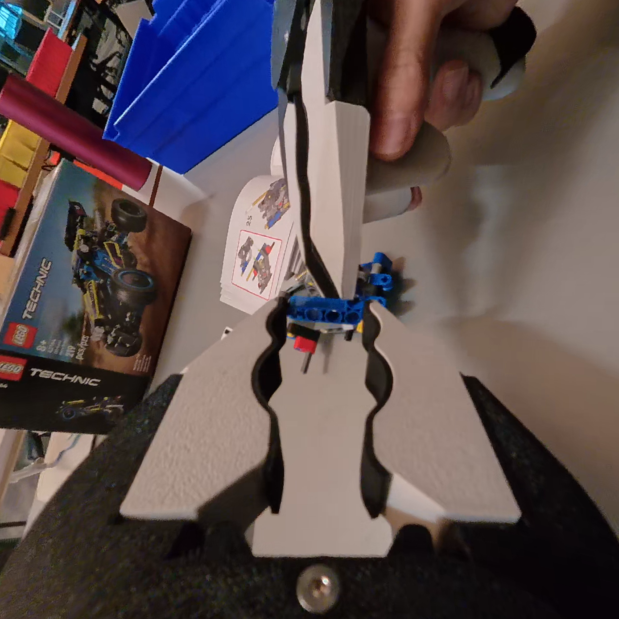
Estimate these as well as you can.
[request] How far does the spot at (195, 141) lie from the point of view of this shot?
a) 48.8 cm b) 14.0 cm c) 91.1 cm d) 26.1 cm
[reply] a
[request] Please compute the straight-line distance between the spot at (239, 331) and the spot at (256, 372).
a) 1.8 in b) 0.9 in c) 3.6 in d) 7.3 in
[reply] b
